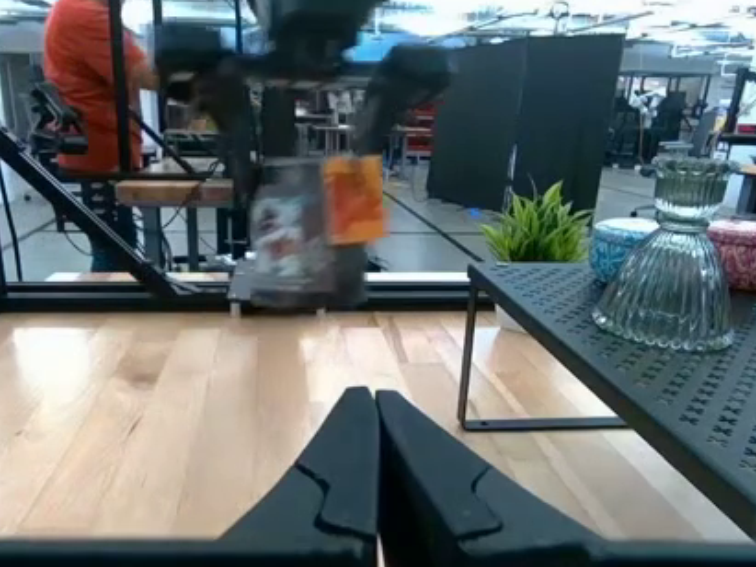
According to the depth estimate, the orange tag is 14 inches from the camera.
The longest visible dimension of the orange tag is 2 inches.
